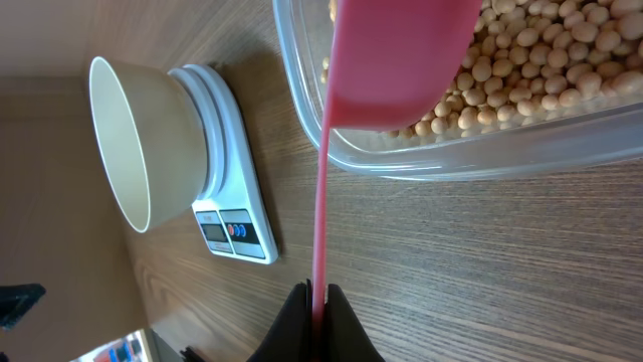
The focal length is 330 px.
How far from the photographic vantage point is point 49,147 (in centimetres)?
88.6

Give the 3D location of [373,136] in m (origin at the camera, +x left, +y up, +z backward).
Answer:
(-0.023, 0.019, -0.138)

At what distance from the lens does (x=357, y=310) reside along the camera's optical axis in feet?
0.86

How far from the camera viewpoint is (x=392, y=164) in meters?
0.12

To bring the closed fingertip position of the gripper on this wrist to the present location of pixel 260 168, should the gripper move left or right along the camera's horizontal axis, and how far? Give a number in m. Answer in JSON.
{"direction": "left", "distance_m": 0.056}

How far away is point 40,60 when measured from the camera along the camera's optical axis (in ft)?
2.62

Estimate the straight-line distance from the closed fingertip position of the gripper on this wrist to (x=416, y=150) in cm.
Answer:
6.2

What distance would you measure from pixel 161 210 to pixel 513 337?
0.888ft

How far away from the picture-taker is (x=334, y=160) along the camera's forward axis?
0.461 ft

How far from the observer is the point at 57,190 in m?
0.89

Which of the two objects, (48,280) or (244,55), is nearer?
(244,55)

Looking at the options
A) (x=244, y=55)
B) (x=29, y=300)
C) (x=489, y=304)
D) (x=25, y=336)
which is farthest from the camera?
(x=25, y=336)

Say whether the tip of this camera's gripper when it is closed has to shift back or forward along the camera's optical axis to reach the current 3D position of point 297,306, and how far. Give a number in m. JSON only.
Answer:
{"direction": "back", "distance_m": 0.018}

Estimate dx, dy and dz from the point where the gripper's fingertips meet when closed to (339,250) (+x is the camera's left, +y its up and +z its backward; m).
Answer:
(-0.017, -0.022, -0.168)

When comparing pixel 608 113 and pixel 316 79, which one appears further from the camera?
pixel 316 79

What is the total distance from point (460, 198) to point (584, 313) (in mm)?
73

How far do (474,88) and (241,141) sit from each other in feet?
0.74

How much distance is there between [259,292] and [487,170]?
13.34 inches

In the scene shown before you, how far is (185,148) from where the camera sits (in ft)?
0.92

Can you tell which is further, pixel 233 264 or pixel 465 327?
pixel 233 264

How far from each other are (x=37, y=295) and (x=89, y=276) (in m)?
0.63

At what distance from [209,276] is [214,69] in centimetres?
31.1

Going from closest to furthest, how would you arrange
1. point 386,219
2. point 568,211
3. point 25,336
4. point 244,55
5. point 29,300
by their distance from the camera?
1. point 568,211
2. point 386,219
3. point 244,55
4. point 29,300
5. point 25,336

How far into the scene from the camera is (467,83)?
0.13 meters

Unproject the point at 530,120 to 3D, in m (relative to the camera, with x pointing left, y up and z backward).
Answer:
(-0.074, 0.021, -0.113)

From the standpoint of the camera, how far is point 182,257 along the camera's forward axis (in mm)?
581

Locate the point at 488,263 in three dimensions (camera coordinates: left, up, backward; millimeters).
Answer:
(-92, -45, -174)
